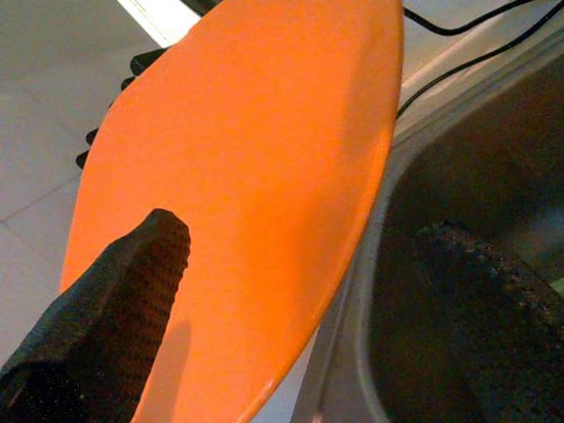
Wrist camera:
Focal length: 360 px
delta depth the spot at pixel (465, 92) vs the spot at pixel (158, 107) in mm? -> 137 mm
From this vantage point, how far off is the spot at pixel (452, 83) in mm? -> 425 mm
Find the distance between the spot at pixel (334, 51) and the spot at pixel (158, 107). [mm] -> 150 mm
